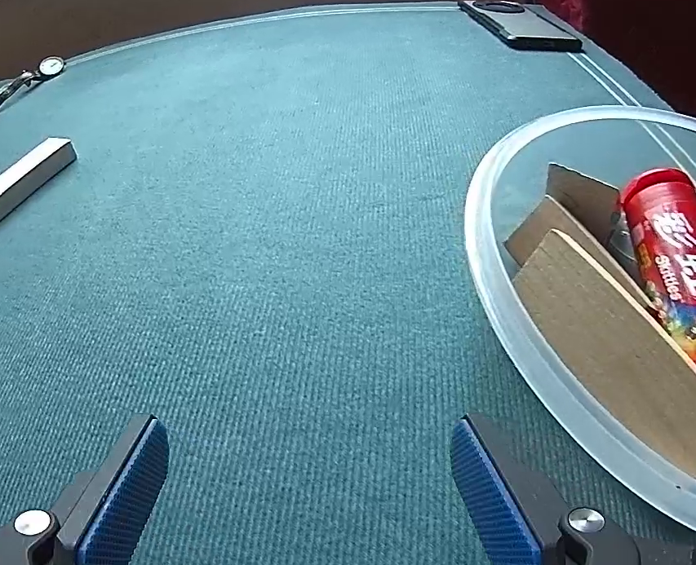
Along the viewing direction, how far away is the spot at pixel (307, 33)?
about 447 millimetres
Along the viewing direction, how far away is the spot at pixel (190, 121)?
about 321 millimetres
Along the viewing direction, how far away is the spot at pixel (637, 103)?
about 310 millimetres
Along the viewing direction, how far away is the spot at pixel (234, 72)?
about 383 millimetres
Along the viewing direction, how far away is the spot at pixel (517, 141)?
about 205 millimetres
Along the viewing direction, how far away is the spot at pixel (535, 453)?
about 141 millimetres
